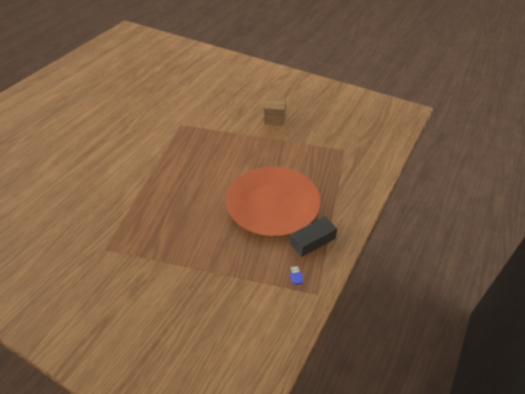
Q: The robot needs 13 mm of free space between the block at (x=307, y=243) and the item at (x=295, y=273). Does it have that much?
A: yes
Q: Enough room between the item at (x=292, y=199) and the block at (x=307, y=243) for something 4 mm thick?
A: yes
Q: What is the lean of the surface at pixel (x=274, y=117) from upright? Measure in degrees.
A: 0
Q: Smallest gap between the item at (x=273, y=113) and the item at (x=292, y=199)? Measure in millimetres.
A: 155
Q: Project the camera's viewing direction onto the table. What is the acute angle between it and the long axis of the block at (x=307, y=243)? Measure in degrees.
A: 58
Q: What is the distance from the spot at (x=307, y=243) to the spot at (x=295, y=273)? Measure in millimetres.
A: 53
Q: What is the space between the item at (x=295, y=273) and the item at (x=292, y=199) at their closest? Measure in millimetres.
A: 62
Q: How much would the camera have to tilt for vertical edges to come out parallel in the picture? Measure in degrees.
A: 47
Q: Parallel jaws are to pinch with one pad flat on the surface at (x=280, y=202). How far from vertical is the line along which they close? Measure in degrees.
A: 0
